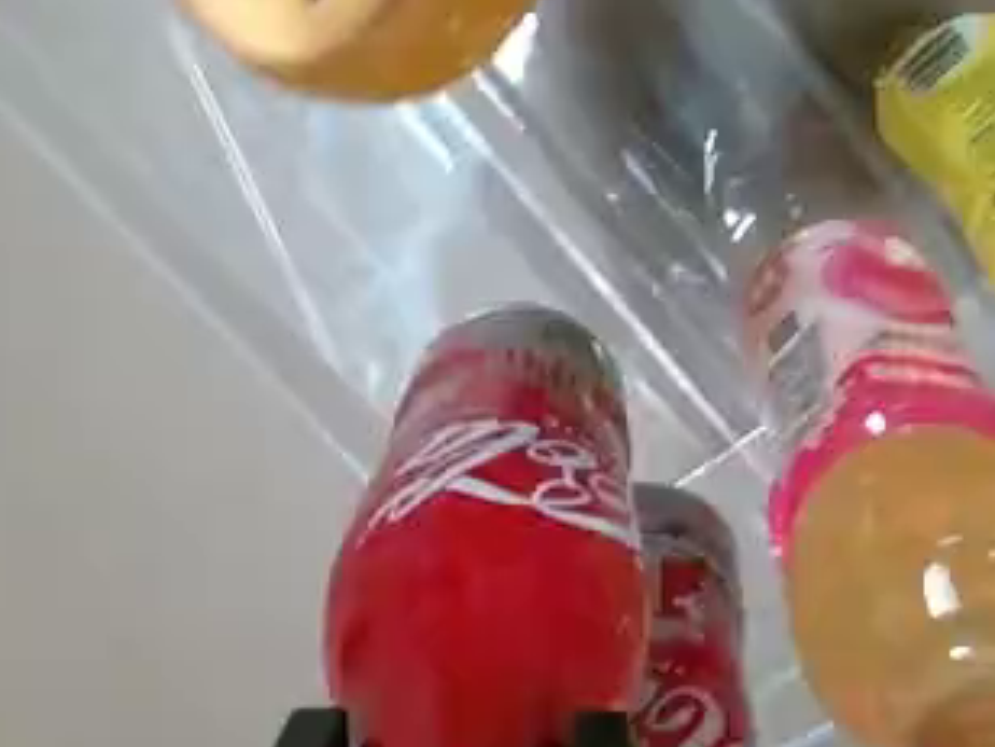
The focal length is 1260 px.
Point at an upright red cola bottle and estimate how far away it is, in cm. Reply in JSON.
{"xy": [495, 573], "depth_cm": 17.2}
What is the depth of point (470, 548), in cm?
17.7
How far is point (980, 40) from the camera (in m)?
0.40
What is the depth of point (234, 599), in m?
0.57
